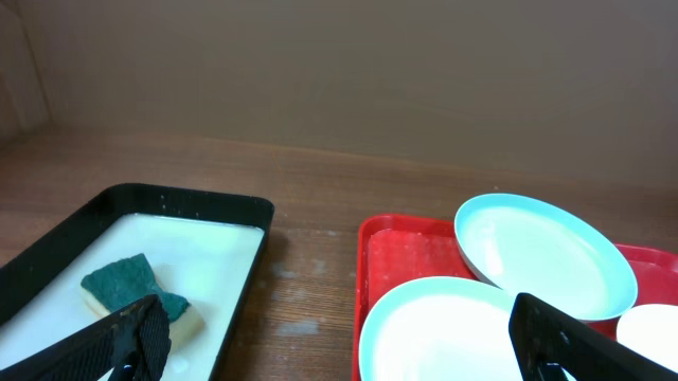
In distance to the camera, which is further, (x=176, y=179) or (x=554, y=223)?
(x=176, y=179)

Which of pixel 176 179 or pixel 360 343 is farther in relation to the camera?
pixel 176 179

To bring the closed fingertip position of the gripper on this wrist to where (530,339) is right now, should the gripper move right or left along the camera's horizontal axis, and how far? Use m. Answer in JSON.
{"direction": "right", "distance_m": 0.049}

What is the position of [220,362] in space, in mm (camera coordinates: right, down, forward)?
(-81, 117, 234)

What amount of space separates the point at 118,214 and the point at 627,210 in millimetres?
711

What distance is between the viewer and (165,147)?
0.558 meters

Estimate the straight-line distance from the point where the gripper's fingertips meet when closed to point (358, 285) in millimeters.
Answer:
233

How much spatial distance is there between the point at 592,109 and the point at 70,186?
0.774 metres

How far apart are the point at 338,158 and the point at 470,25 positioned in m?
0.282

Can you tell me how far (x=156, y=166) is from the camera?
1.638 ft

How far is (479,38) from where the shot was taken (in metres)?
0.508

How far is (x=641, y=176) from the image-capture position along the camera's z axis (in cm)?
61.0

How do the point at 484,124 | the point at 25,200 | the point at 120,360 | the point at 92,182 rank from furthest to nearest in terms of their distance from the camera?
the point at 484,124
the point at 92,182
the point at 25,200
the point at 120,360

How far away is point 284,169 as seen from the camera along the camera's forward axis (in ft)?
1.737

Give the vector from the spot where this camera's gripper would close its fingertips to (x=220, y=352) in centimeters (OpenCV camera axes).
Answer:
(-7.8, 7.3, 13.2)

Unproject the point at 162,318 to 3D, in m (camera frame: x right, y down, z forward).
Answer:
(-0.048, 0.035, 0.093)

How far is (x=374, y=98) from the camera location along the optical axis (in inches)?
22.15

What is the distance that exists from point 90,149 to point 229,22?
0.947ft

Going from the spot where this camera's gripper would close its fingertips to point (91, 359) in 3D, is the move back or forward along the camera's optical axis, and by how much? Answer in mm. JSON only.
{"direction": "back", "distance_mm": 28}

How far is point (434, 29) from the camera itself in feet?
1.655

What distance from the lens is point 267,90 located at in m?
0.564

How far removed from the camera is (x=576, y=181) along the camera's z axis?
605 millimetres

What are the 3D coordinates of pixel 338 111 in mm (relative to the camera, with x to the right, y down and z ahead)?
(-2, -134, 576)

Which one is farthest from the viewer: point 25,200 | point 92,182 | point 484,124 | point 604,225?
point 484,124

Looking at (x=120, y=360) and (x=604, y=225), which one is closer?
(x=120, y=360)

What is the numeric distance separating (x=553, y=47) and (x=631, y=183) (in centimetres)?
31.3

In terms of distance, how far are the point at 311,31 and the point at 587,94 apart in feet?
1.459
